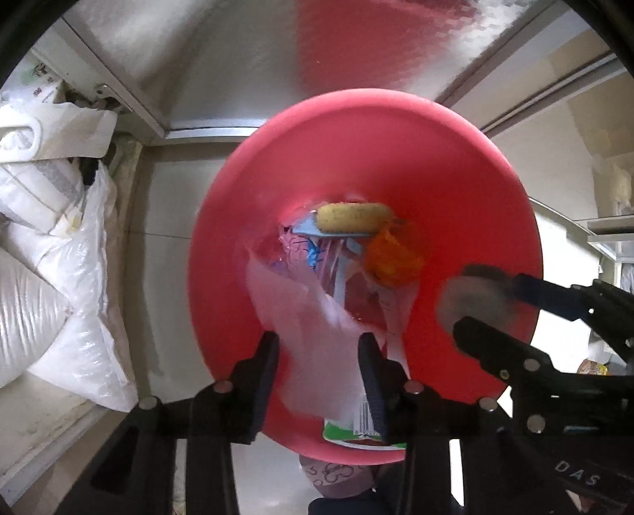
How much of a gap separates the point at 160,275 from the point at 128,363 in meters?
0.119

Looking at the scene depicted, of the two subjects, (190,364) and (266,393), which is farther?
(190,364)

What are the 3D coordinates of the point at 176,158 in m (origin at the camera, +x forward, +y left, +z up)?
(0.282, 0.181, 0.131)

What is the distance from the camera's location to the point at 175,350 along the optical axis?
10.93 inches

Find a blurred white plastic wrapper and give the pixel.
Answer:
(313, 326)

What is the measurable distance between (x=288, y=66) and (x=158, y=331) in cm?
32.4

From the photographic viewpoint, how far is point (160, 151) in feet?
0.921

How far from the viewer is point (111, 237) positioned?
0.223m

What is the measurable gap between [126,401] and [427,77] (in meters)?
0.438

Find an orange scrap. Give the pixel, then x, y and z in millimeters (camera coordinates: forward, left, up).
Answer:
(392,259), at (244, -74, -1)

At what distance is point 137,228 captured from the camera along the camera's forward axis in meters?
0.275

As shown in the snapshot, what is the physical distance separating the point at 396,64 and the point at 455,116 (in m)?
0.069

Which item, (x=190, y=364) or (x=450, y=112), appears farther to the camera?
(x=190, y=364)

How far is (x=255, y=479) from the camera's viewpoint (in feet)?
0.927

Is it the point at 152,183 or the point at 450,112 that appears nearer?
the point at 450,112

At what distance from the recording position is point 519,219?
136mm

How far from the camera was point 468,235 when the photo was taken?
185 millimetres

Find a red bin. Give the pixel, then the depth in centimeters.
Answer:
(355, 117), 13.5 centimeters

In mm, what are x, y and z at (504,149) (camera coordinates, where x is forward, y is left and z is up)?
(223, -219, 132)

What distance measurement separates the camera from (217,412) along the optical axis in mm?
61
